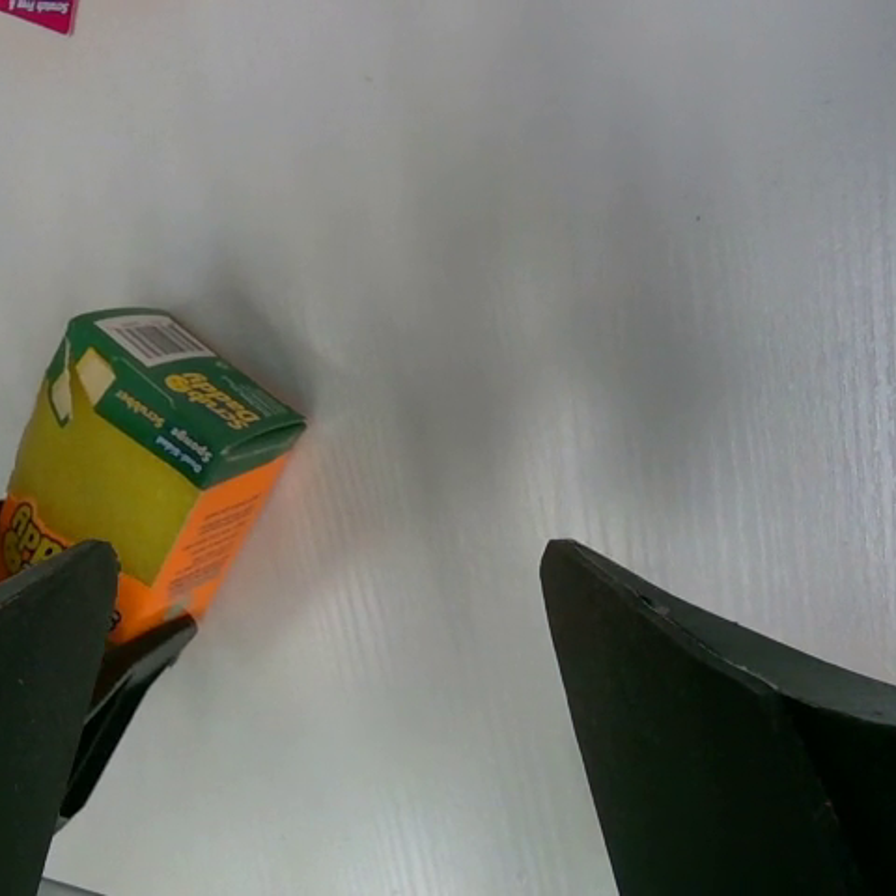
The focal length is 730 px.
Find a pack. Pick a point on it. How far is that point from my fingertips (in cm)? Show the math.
Where the fingertips would meet: pixel (324, 553), depth ≈ 14.9 cm
Pack: pixel (148, 467), depth ≈ 21.9 cm
Forward = object depth - fingertip depth = 21.9 - 14.9 = 7.0 cm
Right of the fingertips ≈ -5.5 cm
Down from the fingertips ≈ -1.6 cm
Straight-line distance = √(forward² + right² + down²) = √(7.0² + (-5.5)² + (-1.6)²) = 9.0 cm
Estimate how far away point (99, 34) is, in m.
0.258
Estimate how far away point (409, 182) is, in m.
0.217
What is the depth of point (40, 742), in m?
0.114
